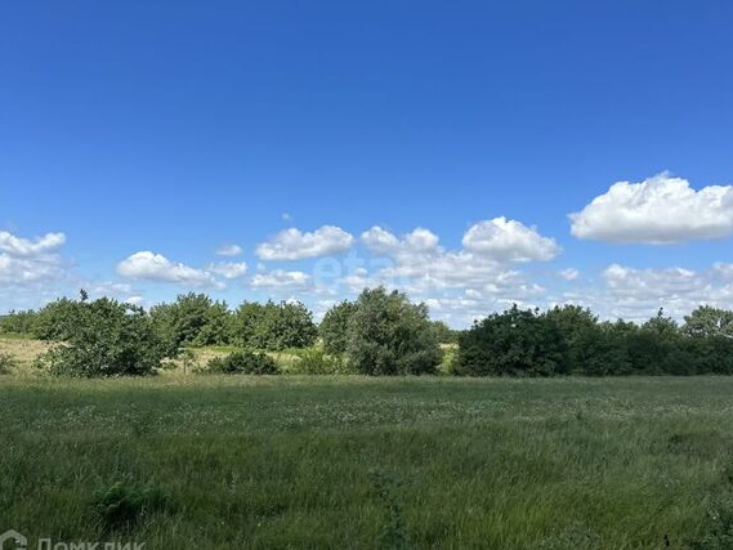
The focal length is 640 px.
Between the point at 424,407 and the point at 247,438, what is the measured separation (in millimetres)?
9607

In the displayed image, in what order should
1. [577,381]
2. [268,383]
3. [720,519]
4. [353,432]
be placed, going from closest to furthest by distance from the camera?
[720,519] < [353,432] < [268,383] < [577,381]

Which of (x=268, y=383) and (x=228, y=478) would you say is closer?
(x=228, y=478)

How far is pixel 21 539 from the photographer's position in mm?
5267

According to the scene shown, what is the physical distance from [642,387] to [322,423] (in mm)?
27935

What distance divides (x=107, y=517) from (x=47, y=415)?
1068cm

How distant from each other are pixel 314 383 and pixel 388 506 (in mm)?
30356

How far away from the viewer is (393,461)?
8.98m

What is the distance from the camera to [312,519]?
617 cm

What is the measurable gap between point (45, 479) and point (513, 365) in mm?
51948

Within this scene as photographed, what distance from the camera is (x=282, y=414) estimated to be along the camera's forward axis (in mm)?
15984

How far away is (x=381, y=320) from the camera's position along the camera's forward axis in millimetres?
56764

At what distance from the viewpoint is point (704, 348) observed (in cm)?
7263

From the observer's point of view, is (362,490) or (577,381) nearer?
(362,490)

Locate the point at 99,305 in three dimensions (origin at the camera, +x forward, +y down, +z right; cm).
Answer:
(4295, 206, -1767)

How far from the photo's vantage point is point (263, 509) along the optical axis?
262 inches

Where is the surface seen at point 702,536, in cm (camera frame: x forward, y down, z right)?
(617, 255, 327)

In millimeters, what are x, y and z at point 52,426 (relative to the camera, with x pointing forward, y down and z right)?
(12600, 2957, -6103)

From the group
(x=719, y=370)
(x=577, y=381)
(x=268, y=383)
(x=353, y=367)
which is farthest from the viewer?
(x=719, y=370)

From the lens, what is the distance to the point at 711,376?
5756 cm

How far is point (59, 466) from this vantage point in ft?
24.0

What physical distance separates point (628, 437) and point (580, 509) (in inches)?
234

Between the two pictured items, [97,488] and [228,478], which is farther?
[228,478]
